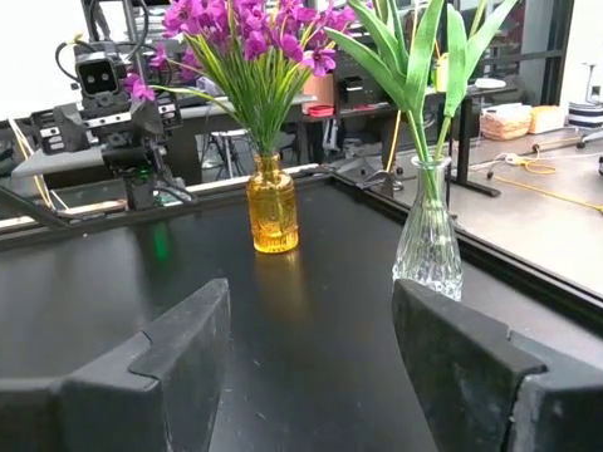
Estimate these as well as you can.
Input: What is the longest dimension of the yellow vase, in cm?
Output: 13.0 cm
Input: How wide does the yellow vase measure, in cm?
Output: 6.4 cm
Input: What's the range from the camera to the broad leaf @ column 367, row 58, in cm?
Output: 33.8 cm
